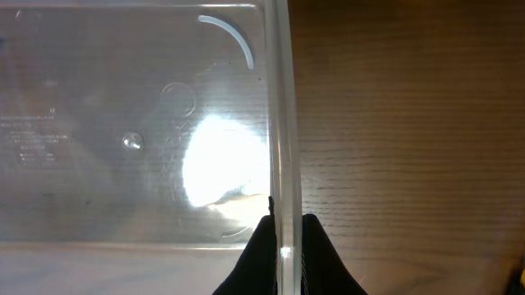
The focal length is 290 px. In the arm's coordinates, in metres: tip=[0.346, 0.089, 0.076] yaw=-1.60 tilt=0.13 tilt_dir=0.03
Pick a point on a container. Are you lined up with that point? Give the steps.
Container: at (149, 156)
Spot straight below the gripper: (287, 147)
Gap right in the image ≈ -0.087 m
Gap up in the image ≈ -0.008 m
Image right, in the arm's axes = (cos(yaw), sin(yaw)) = (cos(-1.60), sin(-1.60)) = (-0.029, -1.000)
Image up, in the arm's axes = (-sin(yaw), cos(yaw)) = (1.000, -0.029)
Move = gap right · image right + gap up · image up = -0.087 · (-0.029, -1.000) + (-0.008) · (1.000, -0.029) = (-0.005, 0.087) m
New position = tip + move = (0.346, 0.089) + (-0.005, 0.087) = (0.341, 0.176) m
Length of the move = √((-0.005)² + 0.087²) = 0.087 m
Lined up (within 0.02 m)? 0.087 ≥ 0.02, so no
